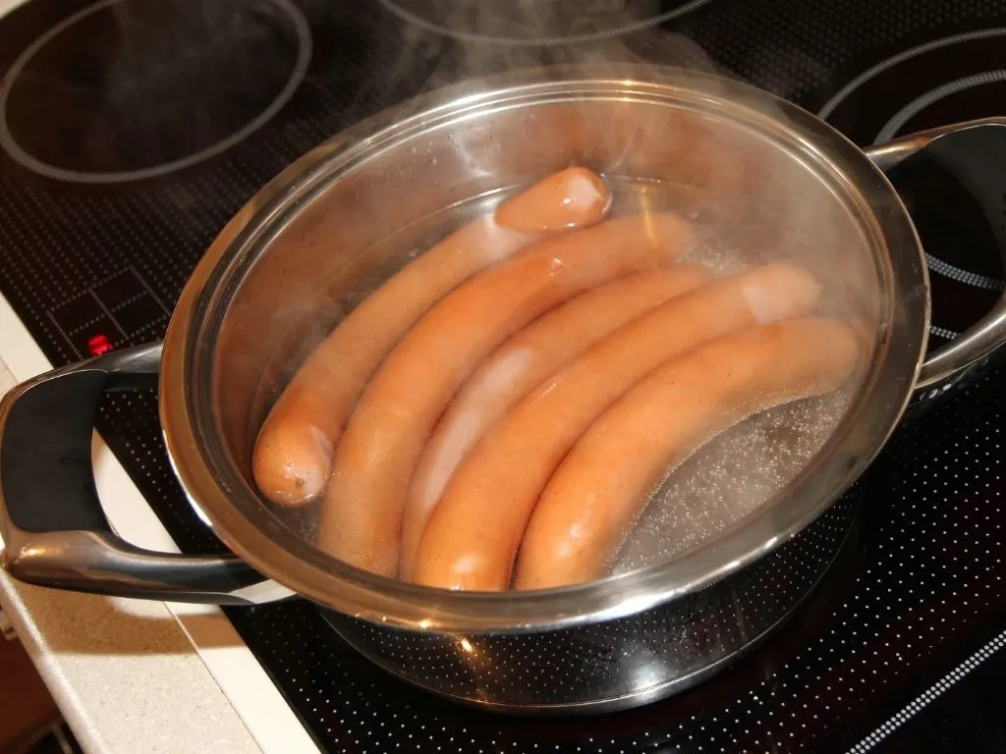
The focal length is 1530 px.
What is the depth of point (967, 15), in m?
0.575
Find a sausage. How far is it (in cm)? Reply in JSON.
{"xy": [570, 412], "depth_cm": 44.1}
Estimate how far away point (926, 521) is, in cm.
44.8
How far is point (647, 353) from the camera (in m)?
0.450
